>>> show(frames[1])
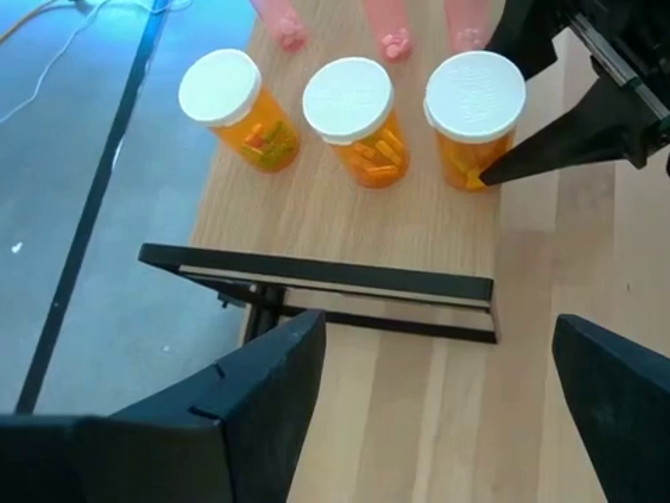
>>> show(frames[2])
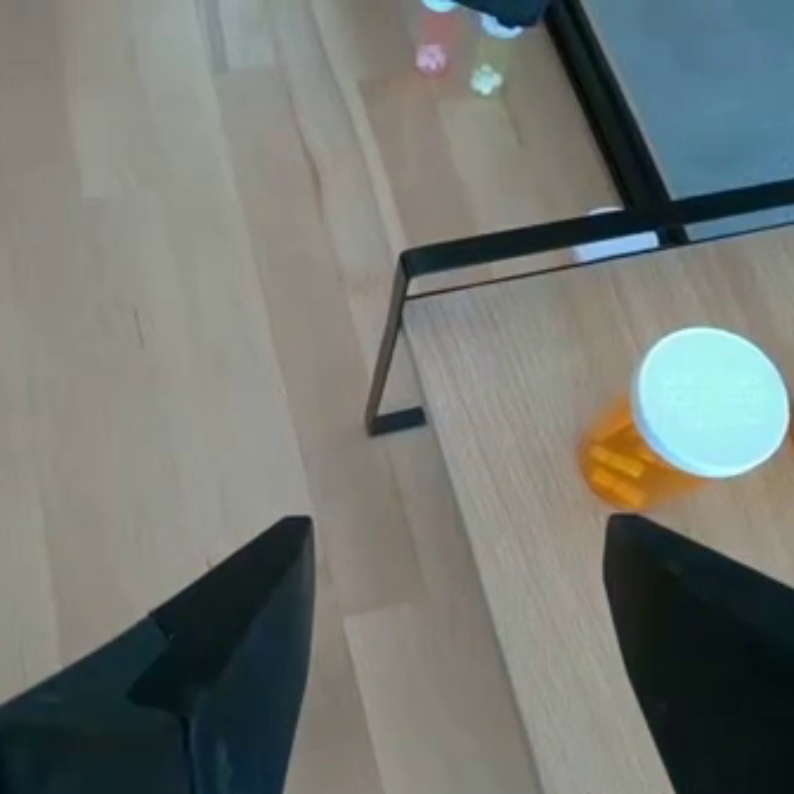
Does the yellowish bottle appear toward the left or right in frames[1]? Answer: left
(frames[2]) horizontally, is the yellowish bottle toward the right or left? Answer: right
